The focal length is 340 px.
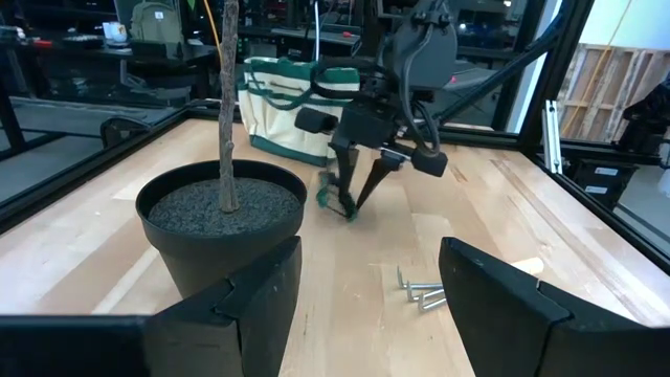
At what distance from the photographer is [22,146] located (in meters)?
2.42

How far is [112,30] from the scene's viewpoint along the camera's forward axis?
2205 mm

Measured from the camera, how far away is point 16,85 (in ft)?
10.86

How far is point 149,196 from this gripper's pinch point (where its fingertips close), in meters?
0.21

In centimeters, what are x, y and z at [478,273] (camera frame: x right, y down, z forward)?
(3.4, 2.0, 8.1)

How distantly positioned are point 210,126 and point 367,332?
22.67 inches

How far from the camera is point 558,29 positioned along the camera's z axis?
62.0cm

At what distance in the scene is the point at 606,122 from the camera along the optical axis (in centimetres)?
323.7

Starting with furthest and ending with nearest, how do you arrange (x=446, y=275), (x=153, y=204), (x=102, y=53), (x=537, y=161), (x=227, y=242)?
(x=102, y=53) → (x=537, y=161) → (x=153, y=204) → (x=227, y=242) → (x=446, y=275)

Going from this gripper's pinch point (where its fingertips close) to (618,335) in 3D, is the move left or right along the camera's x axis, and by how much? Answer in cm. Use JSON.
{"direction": "right", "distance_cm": 2.9}

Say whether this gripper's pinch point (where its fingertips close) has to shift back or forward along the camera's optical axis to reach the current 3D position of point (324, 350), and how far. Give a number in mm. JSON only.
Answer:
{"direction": "forward", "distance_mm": 152}

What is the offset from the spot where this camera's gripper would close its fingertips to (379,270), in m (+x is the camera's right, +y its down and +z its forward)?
(0.033, 0.063, 0.241)

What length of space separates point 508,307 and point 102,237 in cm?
40.2

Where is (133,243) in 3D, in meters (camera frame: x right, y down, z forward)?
(-0.213, 0.054, 0.350)

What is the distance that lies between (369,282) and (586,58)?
3.77 m

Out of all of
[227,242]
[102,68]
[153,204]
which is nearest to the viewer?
[227,242]

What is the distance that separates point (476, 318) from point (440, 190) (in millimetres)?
467

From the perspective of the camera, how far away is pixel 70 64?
3112mm

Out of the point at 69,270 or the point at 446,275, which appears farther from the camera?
the point at 69,270

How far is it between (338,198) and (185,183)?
0.20 m

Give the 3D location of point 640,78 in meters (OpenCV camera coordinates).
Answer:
(2.737, -1.030, 3.040)

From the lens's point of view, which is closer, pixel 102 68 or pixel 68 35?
pixel 68 35

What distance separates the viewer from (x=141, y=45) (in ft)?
6.47

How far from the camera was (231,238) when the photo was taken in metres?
0.21

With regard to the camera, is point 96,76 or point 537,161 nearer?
point 537,161

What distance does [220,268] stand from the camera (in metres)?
0.23

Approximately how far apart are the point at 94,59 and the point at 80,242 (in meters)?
2.10
